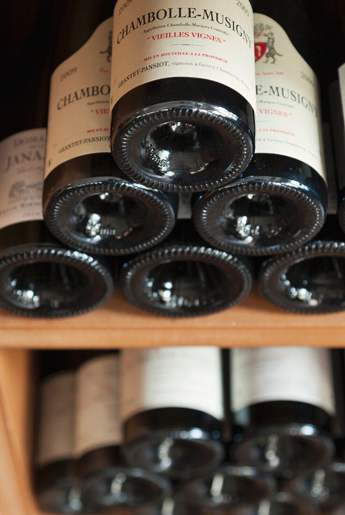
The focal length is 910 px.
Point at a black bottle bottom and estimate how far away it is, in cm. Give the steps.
Pixel: (182, 134)
Edge pixels: (111, 134), (253, 135)
Apparent span = √((253 - 111)² + (135 - 134)²) = 142 px
Physical span ≈ 7.7 cm
Distance from the camera = focal length · physical span / apparent span = 910 · 7.7 / 142 = 49.3 cm
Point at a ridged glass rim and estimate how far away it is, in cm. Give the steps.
Pixel: (115, 188)
Edge pixels: (44, 209), (176, 217)
Apparent span = √((176 - 44)² + (217 - 209)²) = 132 px
Physical span ≈ 7.7 cm
Distance from the camera = focal length · physical span / apparent span = 910 · 7.7 / 132 = 53.1 cm
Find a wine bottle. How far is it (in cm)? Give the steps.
Pixel: (185, 277)
Edge pixels: (120, 277), (251, 276)
Apparent span = √((251 - 120)² + (277 - 276)²) = 131 px
Physical span ≈ 8.6 cm
Distance from the camera = focal length · physical span / apparent span = 910 · 8.6 / 131 = 59.7 cm
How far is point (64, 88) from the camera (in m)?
0.555
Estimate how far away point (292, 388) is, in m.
0.674
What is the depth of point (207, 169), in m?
0.506
